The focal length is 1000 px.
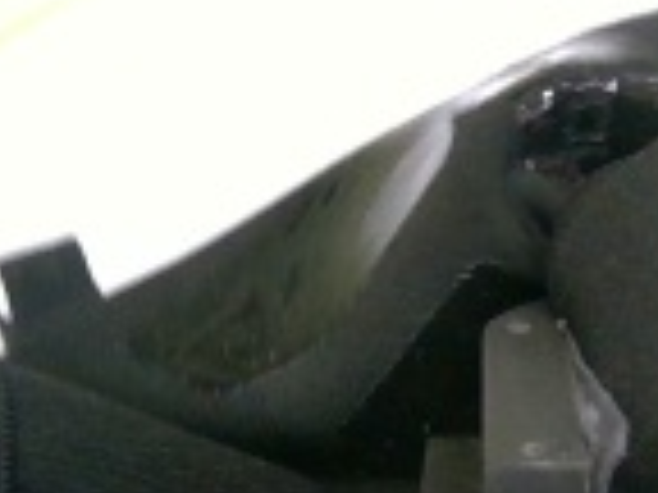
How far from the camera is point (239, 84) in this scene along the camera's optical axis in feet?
0.545

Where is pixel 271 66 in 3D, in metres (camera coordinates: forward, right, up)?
(0.167, -0.008, 0.029)

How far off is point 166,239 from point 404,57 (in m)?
0.050

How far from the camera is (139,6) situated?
0.178 metres

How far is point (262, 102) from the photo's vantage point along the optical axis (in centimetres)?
16.3

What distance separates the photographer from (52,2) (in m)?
0.178

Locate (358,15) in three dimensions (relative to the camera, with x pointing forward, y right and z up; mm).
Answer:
(170, 6, 38)

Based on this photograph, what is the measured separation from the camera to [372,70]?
16.4cm

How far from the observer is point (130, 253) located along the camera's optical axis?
0.474ft

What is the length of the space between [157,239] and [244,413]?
0.042 meters

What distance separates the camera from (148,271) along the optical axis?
5.39 inches

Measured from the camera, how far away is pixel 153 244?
0.146 meters

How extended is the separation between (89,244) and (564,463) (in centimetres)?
9.6

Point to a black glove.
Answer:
(244, 349)
